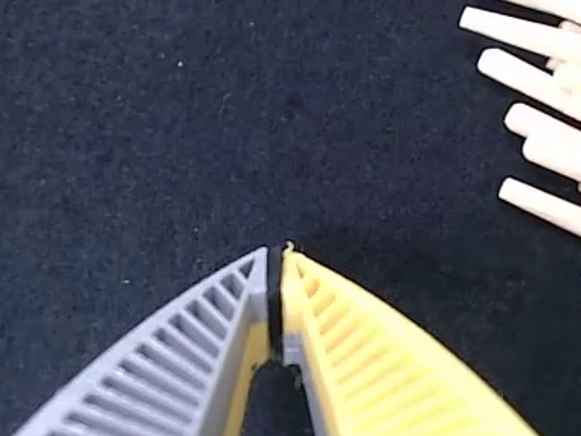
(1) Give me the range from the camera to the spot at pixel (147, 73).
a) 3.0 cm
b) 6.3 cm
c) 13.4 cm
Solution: c
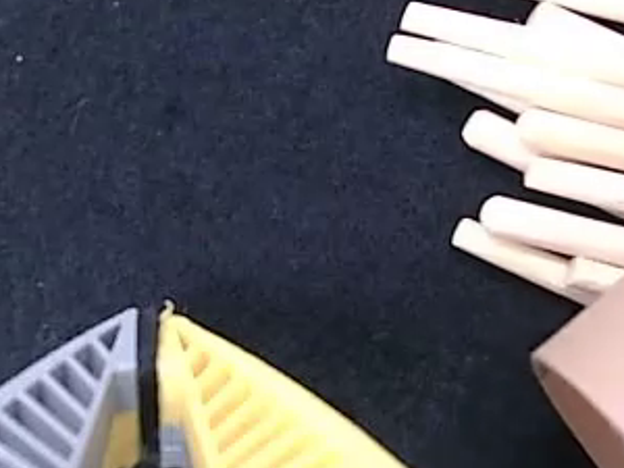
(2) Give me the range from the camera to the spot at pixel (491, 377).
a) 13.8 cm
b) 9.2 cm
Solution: a
